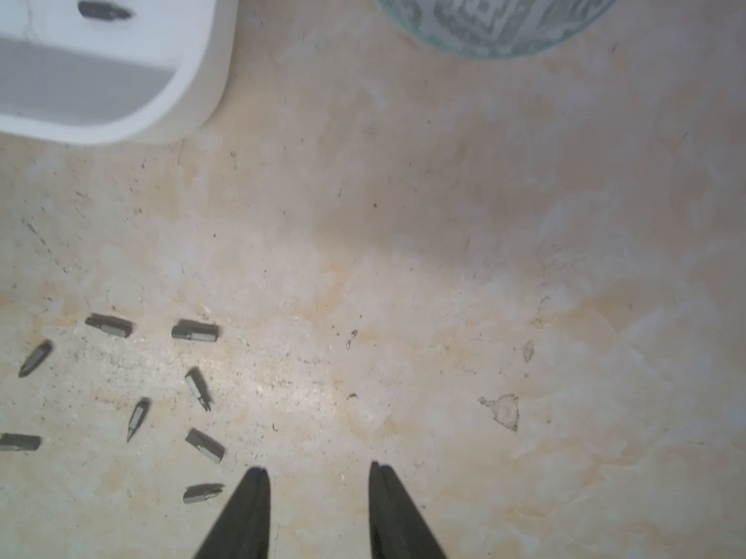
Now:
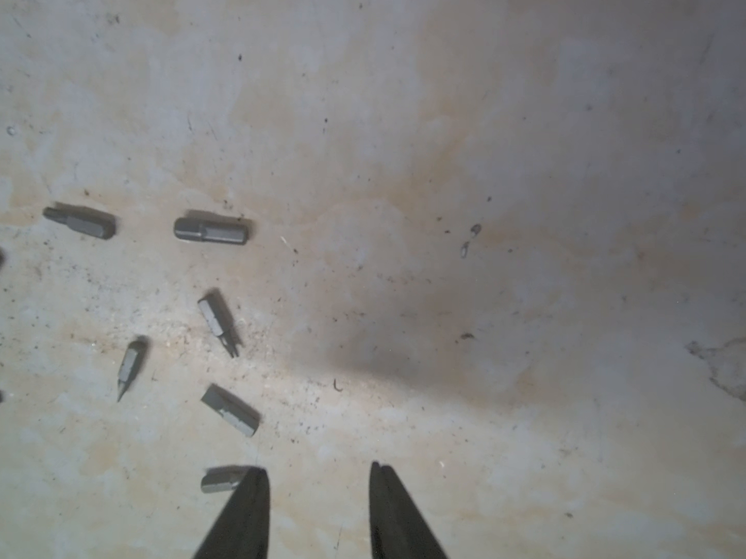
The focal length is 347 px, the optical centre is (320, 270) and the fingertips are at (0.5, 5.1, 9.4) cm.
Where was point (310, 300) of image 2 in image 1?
[257, 374]
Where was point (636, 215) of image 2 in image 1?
[442, 326]
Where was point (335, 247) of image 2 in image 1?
[272, 342]
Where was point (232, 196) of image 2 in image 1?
[208, 312]
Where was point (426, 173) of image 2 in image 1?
[324, 301]
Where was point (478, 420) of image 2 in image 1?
[363, 447]
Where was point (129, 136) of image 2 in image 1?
[144, 275]
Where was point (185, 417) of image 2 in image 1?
[173, 451]
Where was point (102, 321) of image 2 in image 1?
[118, 388]
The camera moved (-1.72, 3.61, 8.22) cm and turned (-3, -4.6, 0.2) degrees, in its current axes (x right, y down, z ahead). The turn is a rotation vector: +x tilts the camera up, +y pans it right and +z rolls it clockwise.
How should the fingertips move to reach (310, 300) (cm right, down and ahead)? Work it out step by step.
In image 1: (257, 374)
Lens distortion: small, but non-square pixels can throw off triangulation
Depth ~ 12.8 cm
Right of the camera = (x - centre x) * depth / focal length = (310 - 320) * 12.8 / 347 = -0.4 cm
Down from the camera = (y - centre y) * depth / focal length = (300 - 270) * 12.8 / 347 = 1.1 cm
Offset = (right, down, depth) - fingertips = (-0.4, 1.1, 12.8) - (0.5, 5.1, 9.4) = (-0.9, -4.0, 3.4) cm
Between the fingers? no
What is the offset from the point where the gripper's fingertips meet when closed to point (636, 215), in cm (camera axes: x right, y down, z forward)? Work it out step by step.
In image 1: (442, 326)
Lens distortion: small
With the camera's turn undone = (442, 326) rotated by (3, 4.6, -0.2) degrees = (473, 309)
Parallax in x = 473 - 636 = -163 px
Pixels from centre = 473 - 320 = 153 px
Depth = (focal length * move right - pixels from centre * move ahead) / parallax = (347 * (-1.72) - 153 * 8.22) / (-163) = (-596.84 - 1257.66) / (-163) = -1854.5 / (-163) = 11.4 cm
Right of the camera = (x - centre x) * depth / focal length = (636 - 320) * 11.4 / 347 = 10.4 cm
Down from the camera = (y - centre y) * depth / focal length = (215 - 270) * 11.4 / 347 = -1.8 cm
Offset = (right, down, depth) - fingertips = (10.4, -1.8, 11.4) - (0.5, 5.1, 9.4) = (9.9, -6.9, 2.0) cm
Between the fingers? no
